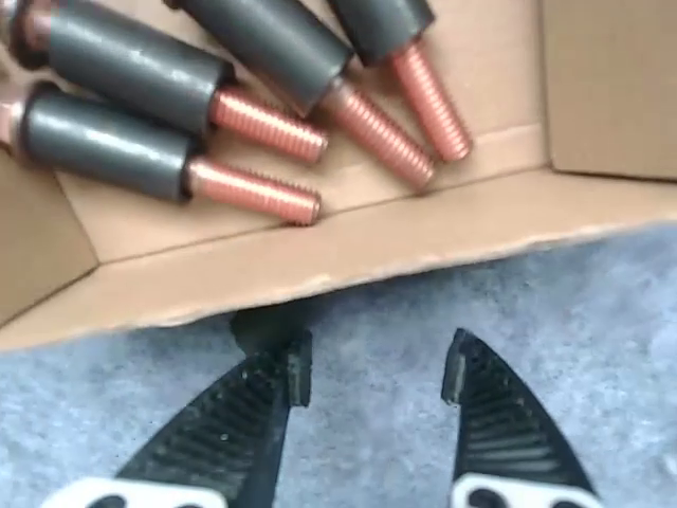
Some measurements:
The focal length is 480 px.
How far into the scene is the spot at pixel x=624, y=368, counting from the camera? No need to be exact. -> 14 cm
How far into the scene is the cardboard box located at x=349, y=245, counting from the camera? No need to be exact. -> 10 cm
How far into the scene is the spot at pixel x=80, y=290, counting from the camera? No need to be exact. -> 12 cm
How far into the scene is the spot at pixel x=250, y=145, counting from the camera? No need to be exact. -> 12 cm
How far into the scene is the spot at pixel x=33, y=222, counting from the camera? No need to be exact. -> 11 cm
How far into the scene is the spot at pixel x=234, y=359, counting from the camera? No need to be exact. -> 14 cm
